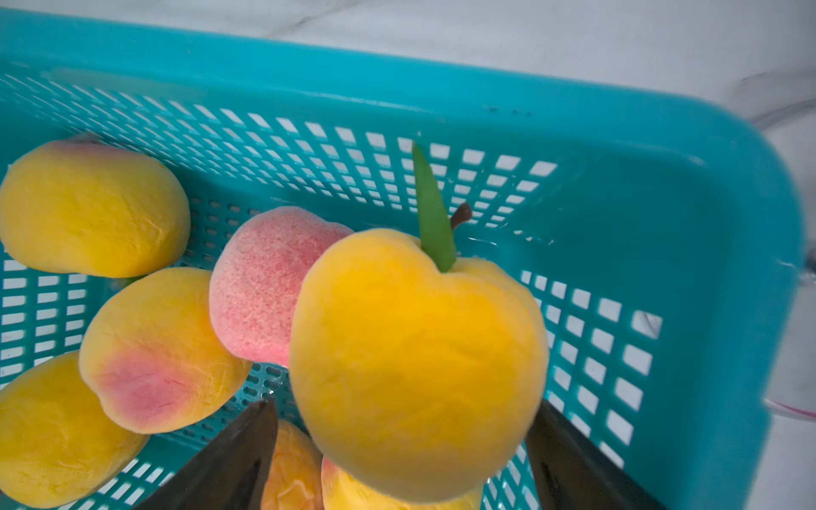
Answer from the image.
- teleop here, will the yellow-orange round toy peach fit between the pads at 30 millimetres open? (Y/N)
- N.
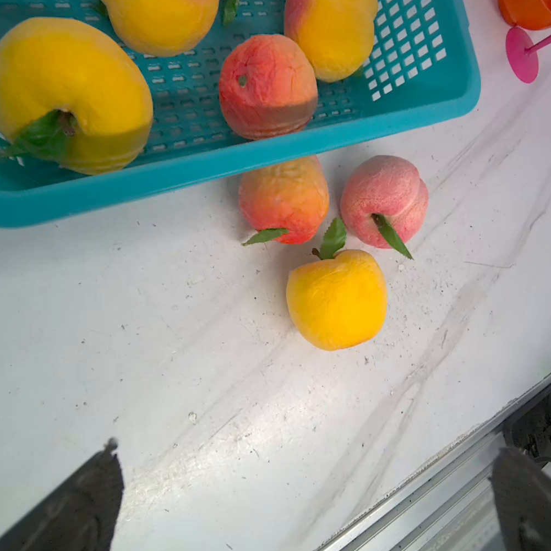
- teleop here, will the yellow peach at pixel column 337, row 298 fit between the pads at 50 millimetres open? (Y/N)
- N.
